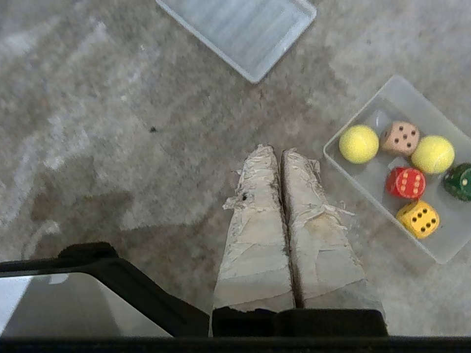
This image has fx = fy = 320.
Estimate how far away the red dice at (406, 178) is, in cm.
53.3
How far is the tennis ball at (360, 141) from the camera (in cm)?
50.1
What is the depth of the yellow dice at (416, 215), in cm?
49.3
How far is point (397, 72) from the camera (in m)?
0.572
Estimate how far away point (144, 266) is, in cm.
59.8
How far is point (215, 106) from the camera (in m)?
0.598
